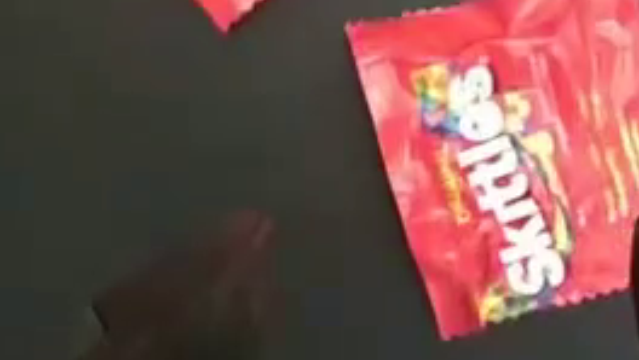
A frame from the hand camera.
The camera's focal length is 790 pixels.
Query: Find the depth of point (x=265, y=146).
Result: 0.204 m
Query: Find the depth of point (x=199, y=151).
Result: 0.205 m
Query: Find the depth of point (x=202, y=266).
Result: 0.088 m
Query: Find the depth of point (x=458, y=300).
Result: 0.197 m
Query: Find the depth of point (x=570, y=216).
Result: 0.190 m
